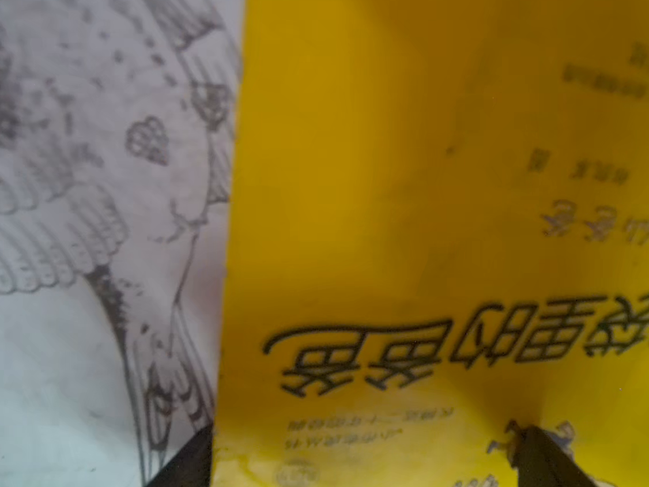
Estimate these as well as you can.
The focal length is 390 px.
For alignment with the yellow cartoon-cover book at (436, 131), would you move the gripper left or right?
Answer:
From what I can see, right.
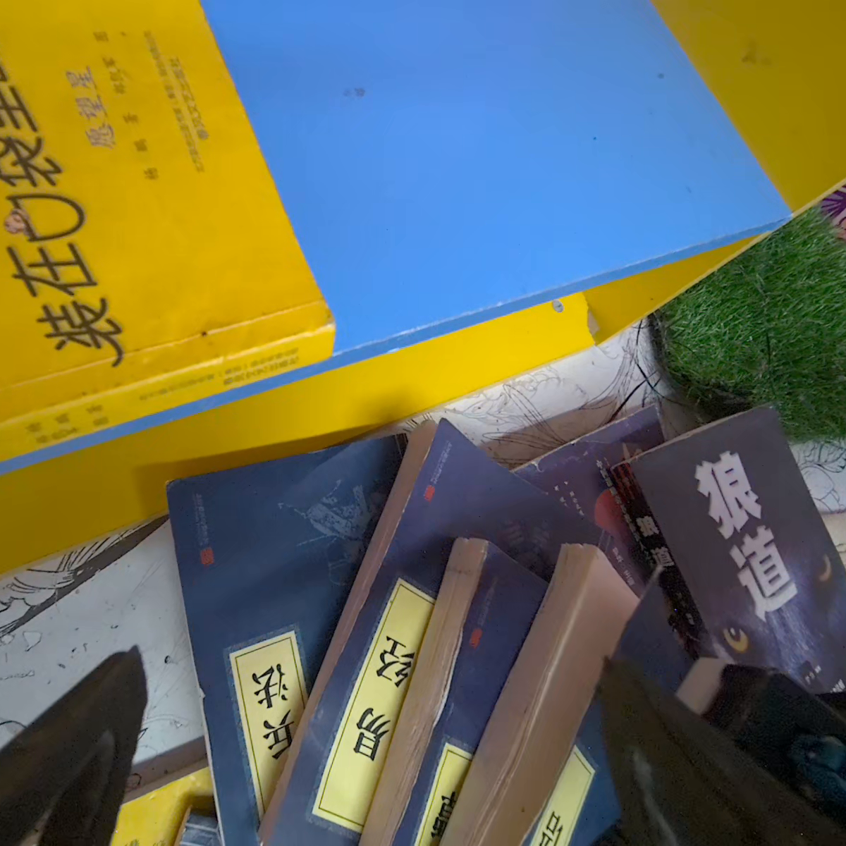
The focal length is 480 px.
For alignment with the wolf-cover book at (745, 541), would you move the gripper left or right?
Answer:
From what I can see, right.
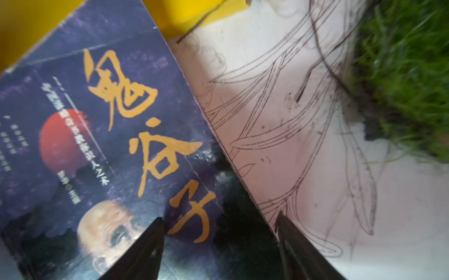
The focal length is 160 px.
For alignment with the dark purple portrait-cover paperback at (97, 150), would you move the gripper left or right?
Answer:
From what I can see, left.
